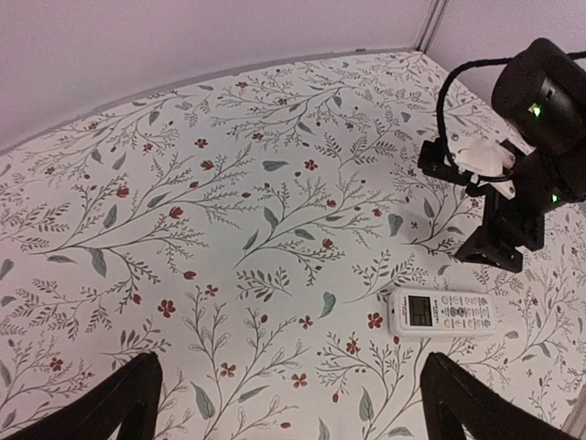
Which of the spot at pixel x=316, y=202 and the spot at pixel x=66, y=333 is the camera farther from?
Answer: The spot at pixel x=316, y=202.
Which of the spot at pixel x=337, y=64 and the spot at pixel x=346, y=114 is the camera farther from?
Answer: The spot at pixel x=337, y=64.
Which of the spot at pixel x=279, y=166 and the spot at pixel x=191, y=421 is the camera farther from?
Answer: The spot at pixel x=279, y=166.
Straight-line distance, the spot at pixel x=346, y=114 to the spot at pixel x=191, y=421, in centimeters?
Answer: 44.0 cm.
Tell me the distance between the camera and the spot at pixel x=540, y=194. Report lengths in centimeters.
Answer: 21.1 cm.
